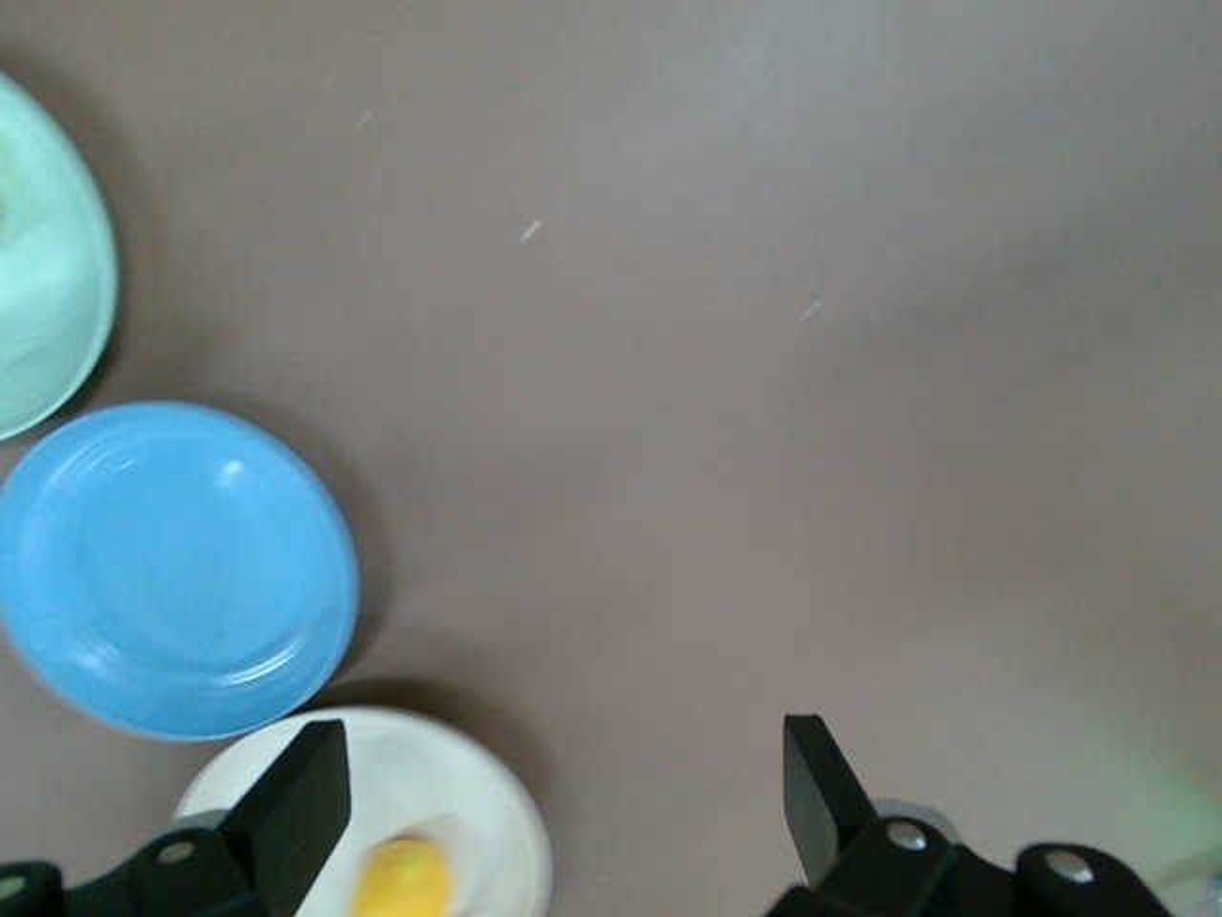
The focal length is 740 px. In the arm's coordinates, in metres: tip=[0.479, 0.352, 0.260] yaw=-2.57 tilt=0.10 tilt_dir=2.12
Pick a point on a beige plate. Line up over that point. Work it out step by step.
Beige plate: pixel (487, 812)
Spot straight below the gripper: (593, 465)
Offset right in the image: about -0.068 m
Offset up in the image: about -0.211 m
Image right, in the arm's axes = (cos(yaw), sin(yaw)) = (cos(-2.57), sin(-2.57)) = (-0.841, -0.541)
Image up, in the arm's axes = (-sin(yaw), cos(yaw)) = (0.541, -0.841)
Move = offset right * image right + offset up * image up = -0.068 * (-0.841, -0.541) + (-0.211) * (0.541, -0.841) = (-0.057, 0.214) m
Target = tip + move = (0.479, 0.352) + (-0.057, 0.214) = (0.422, 0.566) m
Distance to move = sqrt((-0.057)^2 + 0.214^2) = 0.221 m
Lined up before the move (within 0.02 m)? 0.221 >= 0.02, so no
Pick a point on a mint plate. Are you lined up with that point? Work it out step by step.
Mint plate: pixel (50, 287)
Spot straight below the gripper: (593, 465)
Offset right in the image: about -0.282 m
Offset up in the image: about 0.104 m
Image right, in the arm's axes = (cos(yaw), sin(yaw)) = (cos(-2.57), sin(-2.57)) = (-0.841, -0.541)
Image up, in the arm's axes = (-sin(yaw), cos(yaw)) = (0.541, -0.841)
Move = offset right * image right + offset up * image up = -0.282 * (-0.841, -0.541) + 0.104 * (0.541, -0.841) = (0.293, 0.065) m
Target = tip + move = (0.479, 0.352) + (0.293, 0.065) = (0.772, 0.417) m
Distance to move = sqrt(0.293^2 + 0.065^2) = 0.300 m
Lined up (within 0.02 m)? 0.300 >= 0.02, so no
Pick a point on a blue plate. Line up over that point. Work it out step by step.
Blue plate: pixel (176, 568)
Spot straight below the gripper: (593, 465)
Offset right in the image: about -0.236 m
Offset up in the image: about -0.051 m
Image right, in the arm's axes = (cos(yaw), sin(yaw)) = (cos(-2.57), sin(-2.57)) = (-0.841, -0.541)
Image up, in the arm's axes = (-sin(yaw), cos(yaw)) = (0.541, -0.841)
Move = offset right * image right + offset up * image up = -0.236 * (-0.841, -0.541) + (-0.051) * (0.541, -0.841) = (0.171, 0.171) m
Target = tip + move = (0.479, 0.352) + (0.171, 0.171) = (0.650, 0.523) m
Distance to move = sqrt(0.171^2 + 0.171^2) = 0.242 m
Lined up before the move (within 0.02 m)? 0.242 >= 0.02, so no
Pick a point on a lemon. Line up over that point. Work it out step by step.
Lemon: pixel (405, 881)
Spot straight below the gripper: (593, 465)
Offset right in the image: about -0.110 m
Offset up in the image: about -0.230 m
Image right, in the arm's axes = (cos(yaw), sin(yaw)) = (cos(-2.57), sin(-2.57)) = (-0.841, -0.541)
Image up, in the arm's axes = (-sin(yaw), cos(yaw)) = (0.541, -0.841)
Move = offset right * image right + offset up * image up = -0.110 * (-0.841, -0.541) + (-0.230) * (0.541, -0.841) = (-0.032, 0.253) m
Target = tip + move = (0.479, 0.352) + (-0.032, 0.253) = (0.447, 0.605) m
Distance to move = sqrt((-0.032)^2 + 0.253^2) = 0.255 m
Lined up before the move (within 0.02 m)? 0.255 >= 0.02, so no
